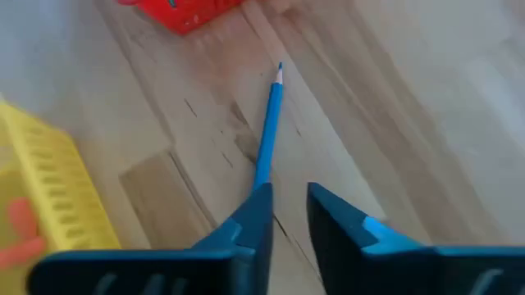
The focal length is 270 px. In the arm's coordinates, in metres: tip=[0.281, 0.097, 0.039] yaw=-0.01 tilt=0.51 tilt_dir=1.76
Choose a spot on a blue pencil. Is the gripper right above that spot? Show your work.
Blue pencil: at (269, 130)
Going straight down, the gripper lands at: (295, 190)
Error right in the image ≈ -0.015 m
Error up in the image ≈ 0.036 m
Image right, in the arm's axes = (cos(yaw), sin(yaw)) = (cos(-0.01), sin(-0.01)) = (1.000, -0.010)
Image up, in the arm's axes = (-sin(yaw), cos(yaw)) = (0.010, 1.000)
Move = error right × image right + error up × image up = -0.015 × (1.000, -0.010) + 0.036 × (0.010, 1.000) = (-0.015, 0.036) m
New position = tip + move = (0.281, 0.097) + (-0.015, 0.036) = (0.266, 0.133) m
Length of the move = √((-0.015)² + 0.036²) = 0.039 m
Lined up (within 0.02 m)? 0.039 ≥ 0.02, so no
